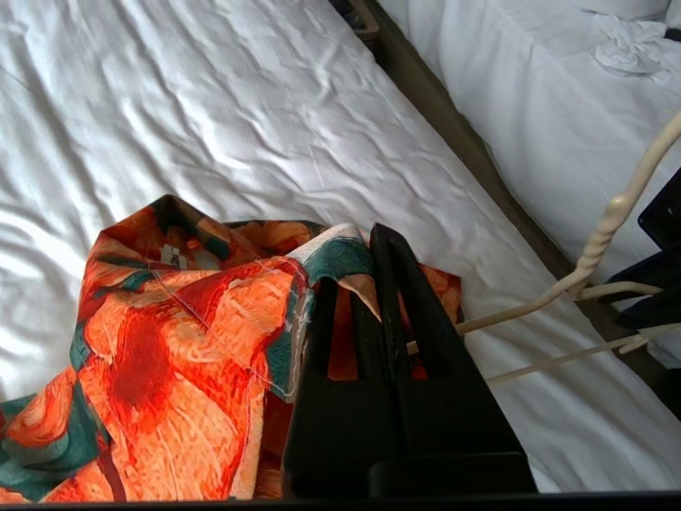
- What depth does the camera see pixel (x=253, y=55) at?
1. 28 centimeters
2. 61 centimeters
3. 41 centimeters
- 2. 61 centimeters
- How far does the camera sit from pixel (x=339, y=196)?
1. 114 centimeters
2. 24 centimeters
3. 52 centimeters
4. 248 centimeters
- 3. 52 centimeters
- depth of pixel (x=474, y=95)
1. 185 centimeters
2. 476 centimeters
3. 116 centimeters
4. 297 centimeters
- 3. 116 centimeters
- Who's closer to the camera, pixel (x=500, y=82) or pixel (x=456, y=299)?
1. pixel (x=456, y=299)
2. pixel (x=500, y=82)
- 1. pixel (x=456, y=299)
- If you measured from the camera, how much farther would pixel (x=345, y=106) be than pixel (x=475, y=267)?
1. 5 centimeters
2. 8 centimeters
3. 3 centimeters
- 2. 8 centimeters
